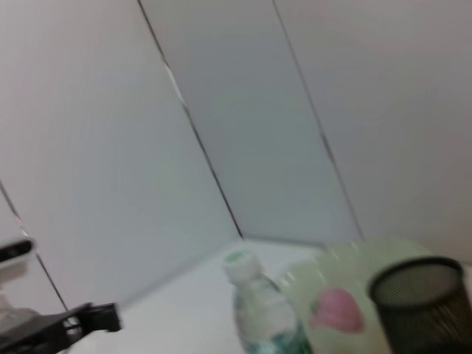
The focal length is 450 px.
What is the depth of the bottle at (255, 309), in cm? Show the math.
Physical size: about 5.0 cm
Edges: (235, 318), (285, 298)
Size in pixels = sqrt((285 - 235)^2 + (318 - 298)^2) = 54 px
Distance from the camera = focal length * physical size / size in pixels = 450 * 5.0 / 54 = 41.7 cm
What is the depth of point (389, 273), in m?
0.43
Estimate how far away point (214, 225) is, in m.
1.04
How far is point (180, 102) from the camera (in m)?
1.00
